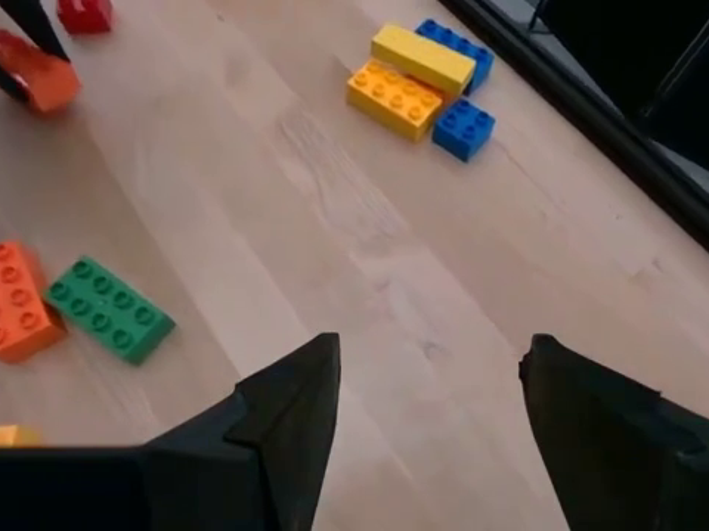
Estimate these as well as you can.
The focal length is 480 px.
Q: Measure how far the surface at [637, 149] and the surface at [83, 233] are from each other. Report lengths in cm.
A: It's about 38.1 cm.
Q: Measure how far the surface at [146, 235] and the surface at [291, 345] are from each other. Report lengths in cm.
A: It's about 12.0 cm.
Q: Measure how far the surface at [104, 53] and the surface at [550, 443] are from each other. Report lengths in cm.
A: It's about 42.2 cm.
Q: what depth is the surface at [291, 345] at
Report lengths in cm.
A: Maybe 28.5 cm.
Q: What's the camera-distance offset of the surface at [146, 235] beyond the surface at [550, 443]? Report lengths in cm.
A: Around 22.8 cm, I think.
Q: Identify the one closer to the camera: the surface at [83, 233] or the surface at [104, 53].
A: The surface at [83, 233] is closest.
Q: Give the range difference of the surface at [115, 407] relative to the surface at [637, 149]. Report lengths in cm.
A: Looks like -5.9 cm.
